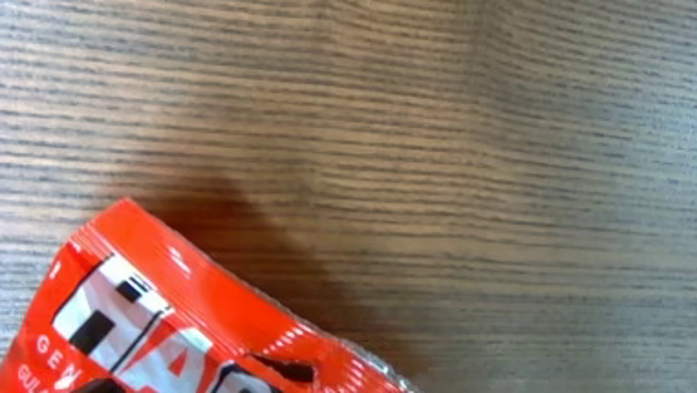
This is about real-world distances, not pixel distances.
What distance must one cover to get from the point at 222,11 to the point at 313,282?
0.07 m

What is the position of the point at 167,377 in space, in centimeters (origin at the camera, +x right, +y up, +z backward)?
(-3.7, -3.8, -12.9)

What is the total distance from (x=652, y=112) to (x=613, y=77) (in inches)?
0.62

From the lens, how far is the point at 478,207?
0.505 feet

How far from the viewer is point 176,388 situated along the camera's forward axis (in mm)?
129

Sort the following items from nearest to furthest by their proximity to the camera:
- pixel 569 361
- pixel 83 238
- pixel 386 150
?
1. pixel 83 238
2. pixel 386 150
3. pixel 569 361

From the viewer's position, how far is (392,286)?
0.524 ft

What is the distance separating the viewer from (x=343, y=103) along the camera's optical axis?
5.55 inches

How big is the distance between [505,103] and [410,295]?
2.26 inches

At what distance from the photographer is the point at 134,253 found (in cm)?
12.4

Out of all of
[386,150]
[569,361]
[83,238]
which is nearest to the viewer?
[83,238]

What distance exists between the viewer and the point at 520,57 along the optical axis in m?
0.14

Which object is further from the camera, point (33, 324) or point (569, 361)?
point (569, 361)

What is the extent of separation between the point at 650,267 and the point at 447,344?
2.55 inches

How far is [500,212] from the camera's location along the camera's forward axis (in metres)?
0.15

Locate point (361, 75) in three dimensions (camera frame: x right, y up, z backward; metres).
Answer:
(0.003, 0.028, -0.139)

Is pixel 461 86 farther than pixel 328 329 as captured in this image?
No

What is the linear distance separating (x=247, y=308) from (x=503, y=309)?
76 mm

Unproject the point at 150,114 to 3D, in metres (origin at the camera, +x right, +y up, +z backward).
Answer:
(-0.043, 0.018, -0.138)

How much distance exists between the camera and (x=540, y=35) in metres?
0.14

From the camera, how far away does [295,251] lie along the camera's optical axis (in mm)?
153

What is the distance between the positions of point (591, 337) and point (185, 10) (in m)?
0.14

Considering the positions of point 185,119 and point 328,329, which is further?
point 328,329
